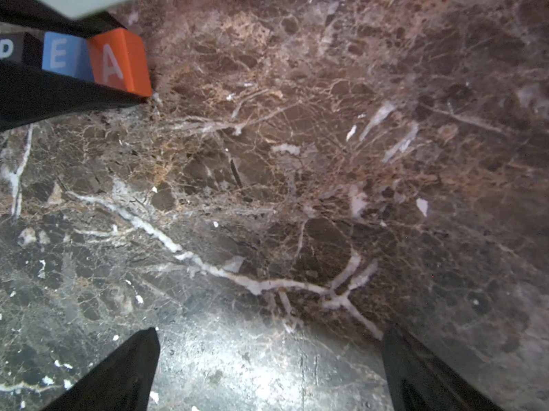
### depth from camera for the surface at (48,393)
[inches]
5.8

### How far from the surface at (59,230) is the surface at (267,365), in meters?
0.164

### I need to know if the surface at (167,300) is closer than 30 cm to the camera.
Yes

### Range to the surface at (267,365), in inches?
5.0

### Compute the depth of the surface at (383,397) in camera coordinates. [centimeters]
11.6

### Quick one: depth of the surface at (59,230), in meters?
0.155

